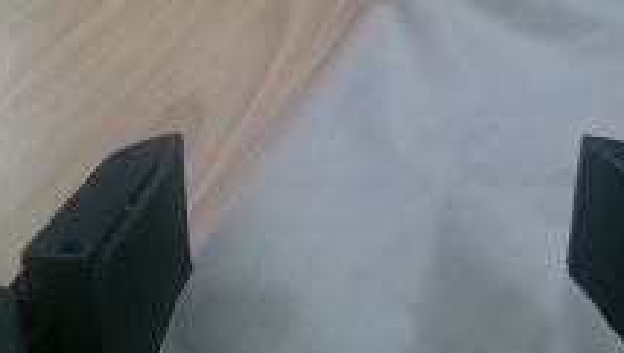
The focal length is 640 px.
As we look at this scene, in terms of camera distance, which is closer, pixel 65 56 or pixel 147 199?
pixel 147 199

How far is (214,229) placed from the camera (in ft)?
0.496

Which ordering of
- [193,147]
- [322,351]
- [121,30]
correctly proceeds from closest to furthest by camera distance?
[322,351]
[193,147]
[121,30]

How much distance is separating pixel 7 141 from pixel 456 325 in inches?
5.01

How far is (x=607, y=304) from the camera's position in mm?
91

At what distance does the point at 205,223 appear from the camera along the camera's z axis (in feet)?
0.505

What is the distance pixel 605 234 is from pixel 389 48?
0.109 m

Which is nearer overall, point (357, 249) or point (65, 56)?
point (357, 249)

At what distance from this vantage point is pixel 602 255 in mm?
93

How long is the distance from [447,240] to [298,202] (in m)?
0.036

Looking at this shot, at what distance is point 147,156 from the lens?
0.094m

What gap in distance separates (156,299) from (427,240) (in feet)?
0.255

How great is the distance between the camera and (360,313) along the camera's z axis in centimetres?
13.9

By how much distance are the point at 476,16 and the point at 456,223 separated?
0.077 meters

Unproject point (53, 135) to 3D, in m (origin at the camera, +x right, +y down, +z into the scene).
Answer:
(-0.071, -0.011, 0.176)

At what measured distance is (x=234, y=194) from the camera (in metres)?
0.158

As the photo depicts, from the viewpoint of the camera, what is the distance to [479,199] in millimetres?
158

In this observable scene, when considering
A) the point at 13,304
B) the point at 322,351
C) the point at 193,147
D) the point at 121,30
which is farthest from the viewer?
the point at 121,30

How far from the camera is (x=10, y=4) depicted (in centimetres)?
20.7

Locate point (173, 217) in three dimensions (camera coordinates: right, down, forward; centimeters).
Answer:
(-2.0, 0.6, 9.4)

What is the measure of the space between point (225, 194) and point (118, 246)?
3.38 inches

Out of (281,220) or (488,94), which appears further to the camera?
(488,94)

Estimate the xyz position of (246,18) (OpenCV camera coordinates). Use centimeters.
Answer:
(-2.1, -5.1, 20.3)
